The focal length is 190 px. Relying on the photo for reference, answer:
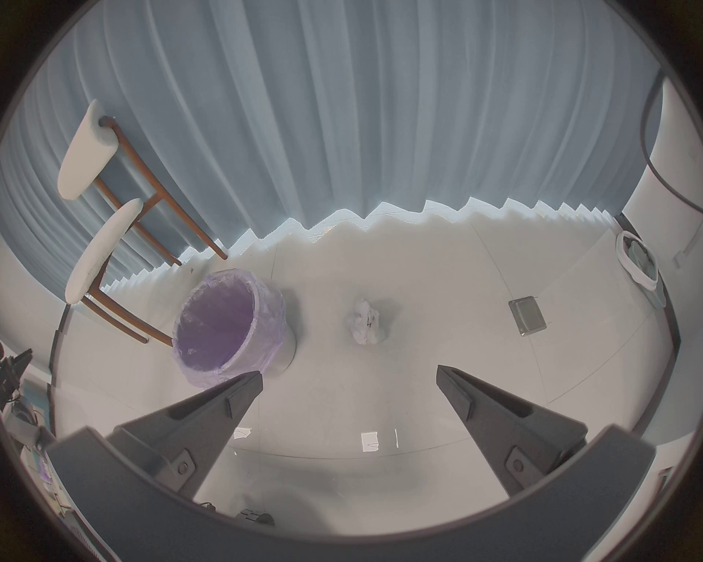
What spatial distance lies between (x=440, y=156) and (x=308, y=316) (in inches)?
26.67

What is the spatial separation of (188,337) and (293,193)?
0.52 m

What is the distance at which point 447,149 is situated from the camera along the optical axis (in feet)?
1.66

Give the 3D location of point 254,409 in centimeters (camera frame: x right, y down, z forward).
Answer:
(-26.5, 35.3, 42.6)

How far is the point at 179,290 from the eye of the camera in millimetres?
703

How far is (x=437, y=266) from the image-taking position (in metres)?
0.60

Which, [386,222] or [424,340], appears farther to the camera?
[386,222]

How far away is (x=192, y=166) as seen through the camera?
1.488 feet

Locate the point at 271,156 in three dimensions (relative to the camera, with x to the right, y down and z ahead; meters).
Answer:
(-0.257, -0.402, 0.515)

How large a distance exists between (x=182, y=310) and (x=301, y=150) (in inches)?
21.18

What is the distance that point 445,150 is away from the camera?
1.664 feet

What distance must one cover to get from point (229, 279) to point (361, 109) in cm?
54.3

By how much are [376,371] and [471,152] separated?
2.387ft

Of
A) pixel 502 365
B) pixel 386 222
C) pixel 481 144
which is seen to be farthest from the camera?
pixel 386 222

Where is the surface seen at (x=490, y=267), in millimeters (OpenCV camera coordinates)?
(483, -48, 565)

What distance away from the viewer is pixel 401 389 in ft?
1.38

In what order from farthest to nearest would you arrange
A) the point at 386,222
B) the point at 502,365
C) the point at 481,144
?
1. the point at 386,222
2. the point at 481,144
3. the point at 502,365

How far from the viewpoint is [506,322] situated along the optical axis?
460 millimetres

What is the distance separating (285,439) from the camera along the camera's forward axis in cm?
38.0

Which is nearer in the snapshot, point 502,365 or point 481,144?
point 502,365

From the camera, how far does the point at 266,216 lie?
0.68 meters

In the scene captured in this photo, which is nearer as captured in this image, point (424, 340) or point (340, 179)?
point (424, 340)

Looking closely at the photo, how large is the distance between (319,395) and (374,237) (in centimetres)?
55.3
